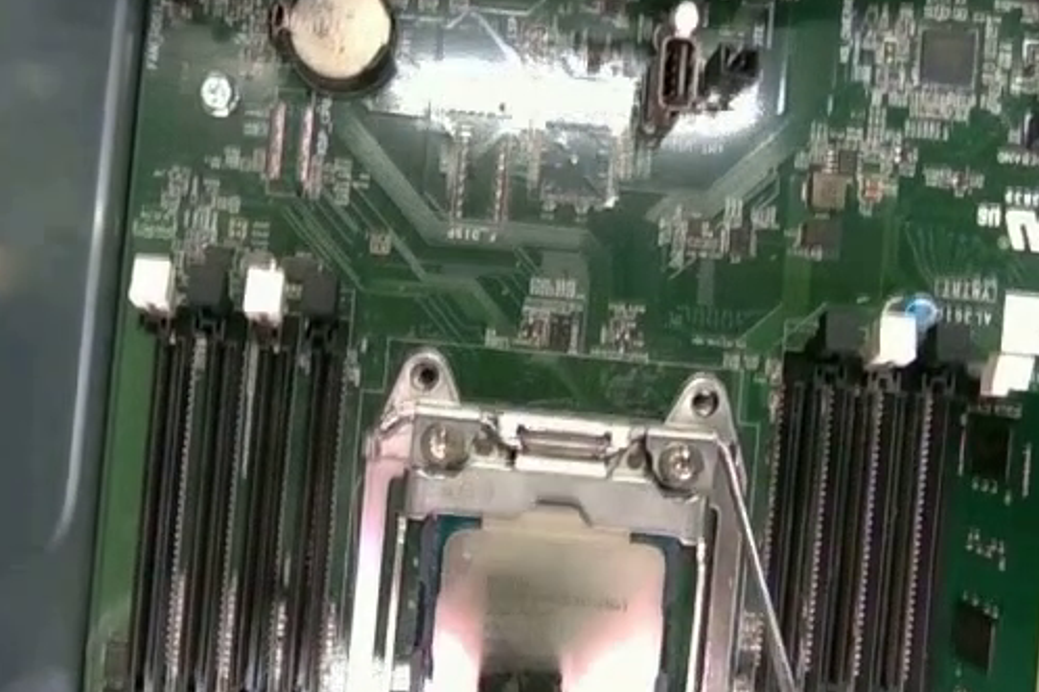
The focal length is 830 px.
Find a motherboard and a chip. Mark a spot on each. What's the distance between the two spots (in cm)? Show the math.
Motherboard: pixel (619, 287), depth: about 16.8 cm
Chip: pixel (950, 51), depth: about 16.9 cm
Gap across the image: about 8.4 cm
Depth gap = 16.9 - 16.8 = 0.1 cm
Straight-line distance = sqrt(gap across the image^2 + depth gap^2) = sqrt(8.4^2 + 0.1^2) = 8.4 cm
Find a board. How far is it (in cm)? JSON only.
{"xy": [490, 208], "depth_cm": 16.8}
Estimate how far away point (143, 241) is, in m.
0.17
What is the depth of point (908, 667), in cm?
16.4
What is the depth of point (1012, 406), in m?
0.15
